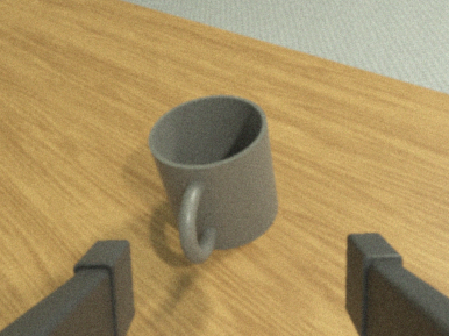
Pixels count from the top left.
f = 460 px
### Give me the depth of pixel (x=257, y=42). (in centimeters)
~54.6 centimeters

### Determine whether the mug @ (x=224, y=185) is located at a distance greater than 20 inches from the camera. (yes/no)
no

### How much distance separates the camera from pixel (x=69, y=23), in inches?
~27.2 inches

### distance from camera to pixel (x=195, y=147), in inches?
~13.7 inches

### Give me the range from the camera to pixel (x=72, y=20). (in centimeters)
~69.8 centimeters

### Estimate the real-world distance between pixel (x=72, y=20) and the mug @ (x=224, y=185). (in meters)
~0.530 meters

